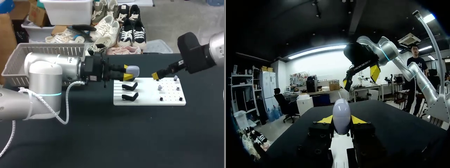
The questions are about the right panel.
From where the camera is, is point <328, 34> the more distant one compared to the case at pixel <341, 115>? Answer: Yes.
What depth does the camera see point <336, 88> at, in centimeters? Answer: 254.6 centimeters.
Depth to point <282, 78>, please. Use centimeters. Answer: 268.5 centimeters.
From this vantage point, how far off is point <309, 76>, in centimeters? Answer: 269.0 centimeters.
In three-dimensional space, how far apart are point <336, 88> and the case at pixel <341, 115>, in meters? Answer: 2.472 meters.
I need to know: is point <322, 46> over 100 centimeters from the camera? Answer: Yes.
